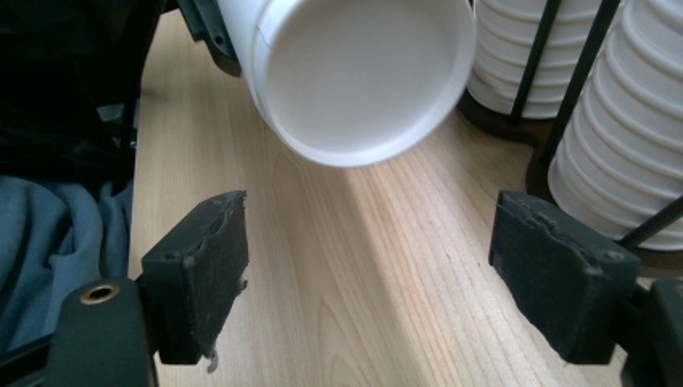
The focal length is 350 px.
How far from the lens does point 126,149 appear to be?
354 mm

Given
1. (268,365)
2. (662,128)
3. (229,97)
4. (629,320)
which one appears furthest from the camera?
(229,97)

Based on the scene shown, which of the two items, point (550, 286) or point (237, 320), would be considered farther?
point (237, 320)

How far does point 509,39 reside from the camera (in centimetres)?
20.2

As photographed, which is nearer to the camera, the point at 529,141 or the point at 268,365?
the point at 268,365

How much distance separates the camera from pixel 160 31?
0.435 metres

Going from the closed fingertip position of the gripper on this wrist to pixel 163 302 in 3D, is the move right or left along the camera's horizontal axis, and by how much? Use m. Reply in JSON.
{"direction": "left", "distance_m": 0.042}

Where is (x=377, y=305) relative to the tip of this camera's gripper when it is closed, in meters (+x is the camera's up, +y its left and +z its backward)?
(-0.058, -0.012, -0.088)

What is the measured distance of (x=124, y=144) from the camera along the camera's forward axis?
1.167 feet

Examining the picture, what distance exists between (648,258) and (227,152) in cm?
28.5

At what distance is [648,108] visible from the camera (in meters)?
0.131

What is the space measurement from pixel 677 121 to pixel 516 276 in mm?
97

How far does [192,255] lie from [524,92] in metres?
0.220

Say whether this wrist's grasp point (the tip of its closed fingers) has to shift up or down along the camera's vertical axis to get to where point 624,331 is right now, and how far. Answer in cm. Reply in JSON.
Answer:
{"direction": "down", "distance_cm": 1.9}

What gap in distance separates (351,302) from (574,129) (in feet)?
0.492

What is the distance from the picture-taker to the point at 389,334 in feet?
0.625

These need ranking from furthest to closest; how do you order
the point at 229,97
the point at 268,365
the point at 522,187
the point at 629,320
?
the point at 229,97 → the point at 522,187 → the point at 268,365 → the point at 629,320

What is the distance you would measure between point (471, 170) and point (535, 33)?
89 mm

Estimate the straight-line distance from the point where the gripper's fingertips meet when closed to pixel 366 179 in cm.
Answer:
14.0

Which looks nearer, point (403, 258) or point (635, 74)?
point (635, 74)

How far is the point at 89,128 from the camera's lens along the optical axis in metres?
0.350

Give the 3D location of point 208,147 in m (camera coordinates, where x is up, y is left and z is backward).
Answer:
(0.039, 0.114, -0.301)

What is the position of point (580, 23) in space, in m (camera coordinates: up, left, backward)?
(0.087, -0.123, -0.178)

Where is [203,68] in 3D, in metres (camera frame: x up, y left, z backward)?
(0.133, 0.146, -0.372)

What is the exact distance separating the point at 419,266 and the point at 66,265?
0.720 feet

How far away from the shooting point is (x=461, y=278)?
200 millimetres

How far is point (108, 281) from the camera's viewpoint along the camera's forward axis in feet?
0.216
